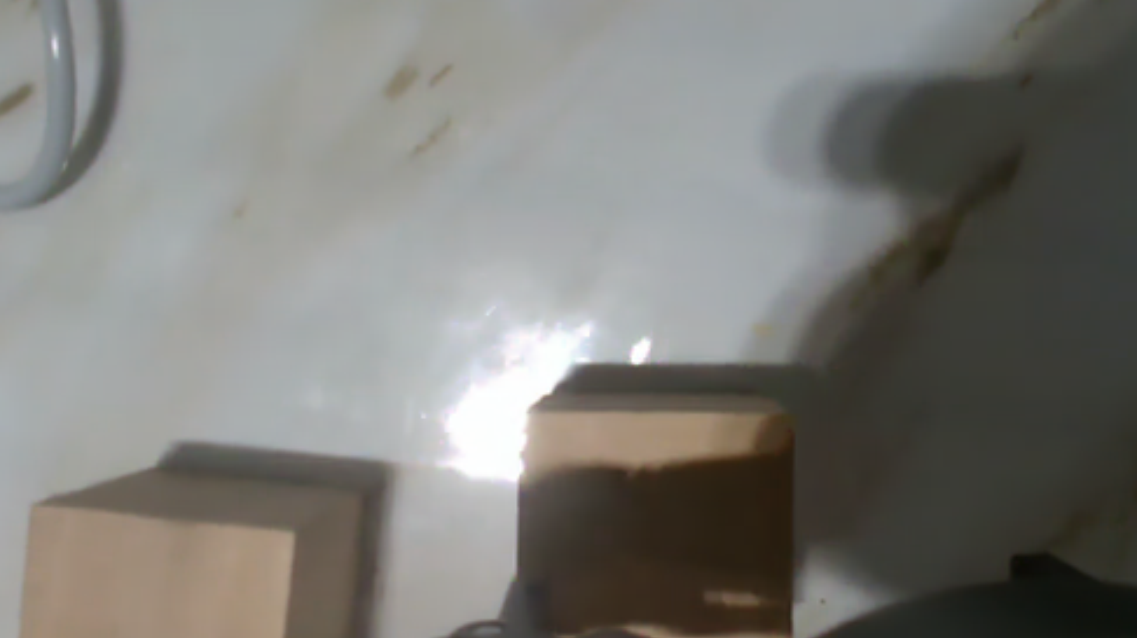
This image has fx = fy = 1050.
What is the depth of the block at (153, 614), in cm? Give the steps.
Physical span ≈ 7.5 cm
Endpoints: (24, 604), (349, 630)
Span in pixels = √((349 − 24)² + (630 − 604)²) = 326 px
Depth = focal length × physical span ÷ span in pixels = 1050 × 7.5 ÷ 326 = 24.2 cm
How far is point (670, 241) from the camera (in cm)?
27.7
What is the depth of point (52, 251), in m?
0.288
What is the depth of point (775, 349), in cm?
27.6
